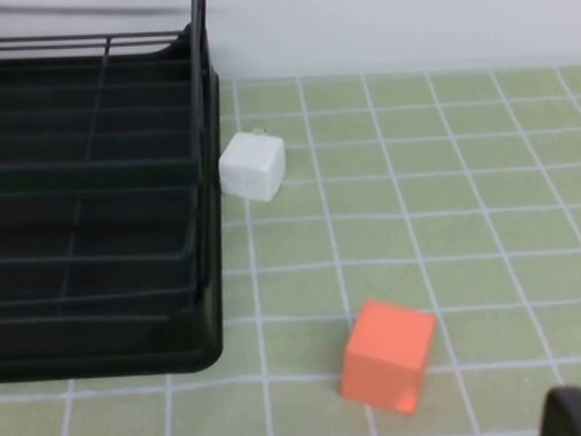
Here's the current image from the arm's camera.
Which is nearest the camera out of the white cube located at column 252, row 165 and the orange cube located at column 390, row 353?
orange cube

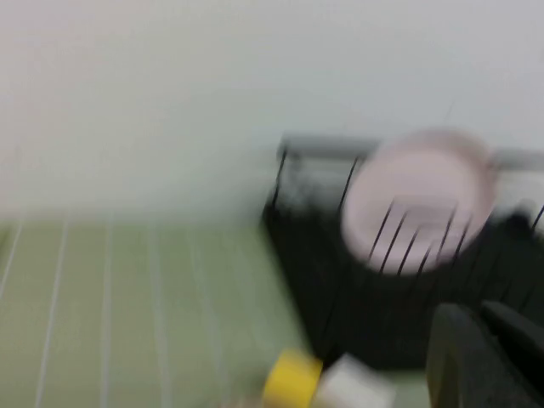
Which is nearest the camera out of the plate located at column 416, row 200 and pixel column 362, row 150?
plate located at column 416, row 200

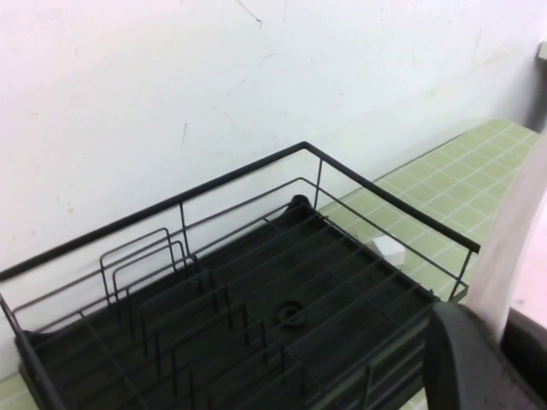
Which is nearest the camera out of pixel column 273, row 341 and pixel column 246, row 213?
pixel column 273, row 341

